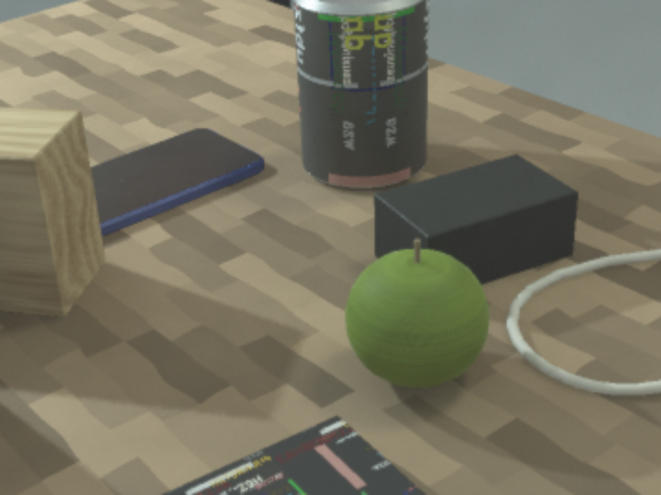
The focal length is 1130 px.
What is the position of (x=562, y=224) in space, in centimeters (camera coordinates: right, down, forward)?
(11.4, -1.1, 56.9)

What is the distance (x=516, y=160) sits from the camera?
1.953ft

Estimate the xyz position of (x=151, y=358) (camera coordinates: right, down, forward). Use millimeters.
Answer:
(-83, 51, 518)

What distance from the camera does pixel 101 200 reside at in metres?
0.637

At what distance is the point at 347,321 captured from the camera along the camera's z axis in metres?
0.481

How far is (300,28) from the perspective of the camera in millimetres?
622

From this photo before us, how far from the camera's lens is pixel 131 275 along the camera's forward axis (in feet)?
1.907

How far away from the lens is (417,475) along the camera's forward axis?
0.444 metres

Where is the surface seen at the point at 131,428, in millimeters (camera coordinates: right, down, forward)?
(-85, 77, 474)

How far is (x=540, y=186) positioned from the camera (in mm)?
570

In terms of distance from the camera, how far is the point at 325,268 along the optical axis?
22.87 inches

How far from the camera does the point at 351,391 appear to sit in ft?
1.614
